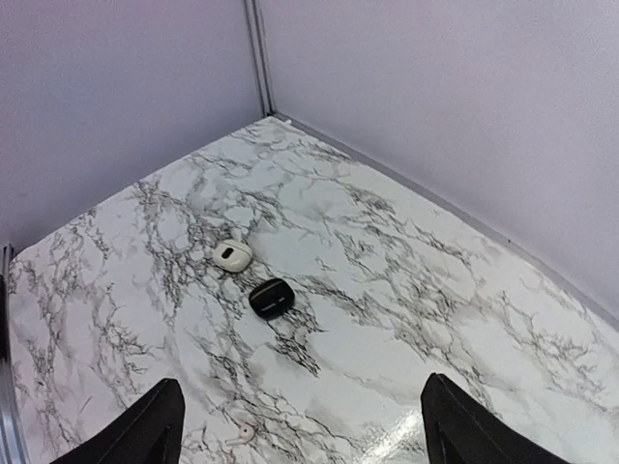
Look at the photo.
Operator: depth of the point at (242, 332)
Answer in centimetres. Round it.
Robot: 38 centimetres from the camera.
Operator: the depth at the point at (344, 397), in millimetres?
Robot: 316 millimetres or so.
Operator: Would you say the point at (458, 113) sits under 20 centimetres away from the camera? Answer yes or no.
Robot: no
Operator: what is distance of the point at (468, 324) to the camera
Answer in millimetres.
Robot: 357 millimetres, roughly.
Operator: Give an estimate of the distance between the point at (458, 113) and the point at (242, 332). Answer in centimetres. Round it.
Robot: Straight line: 42 centimetres.
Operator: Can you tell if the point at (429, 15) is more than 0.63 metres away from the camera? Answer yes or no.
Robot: no
